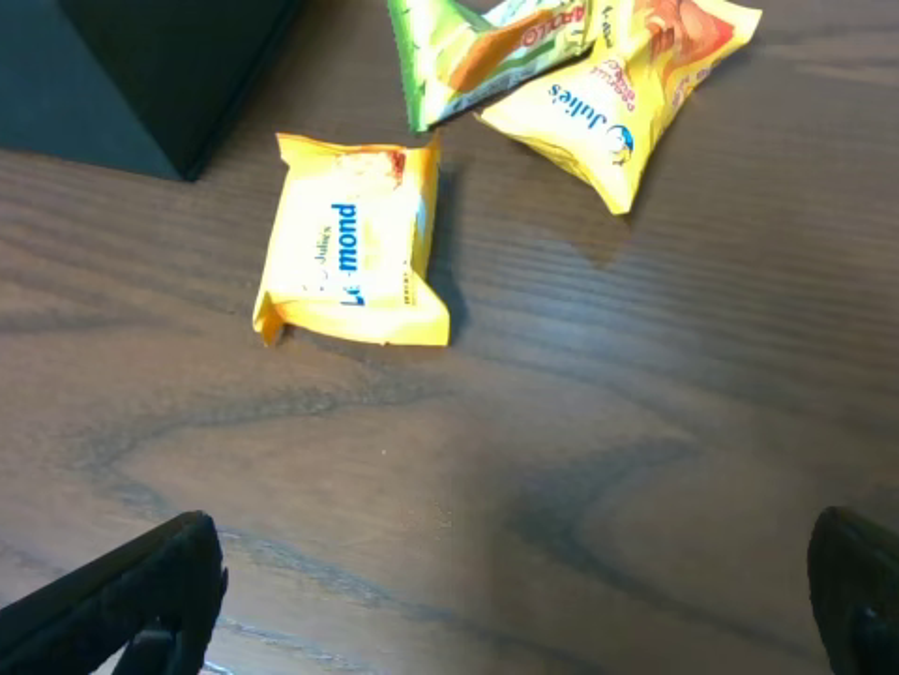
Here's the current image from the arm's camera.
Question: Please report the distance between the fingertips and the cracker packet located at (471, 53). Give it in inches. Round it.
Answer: ~8 inches

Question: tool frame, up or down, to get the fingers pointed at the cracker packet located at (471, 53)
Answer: up

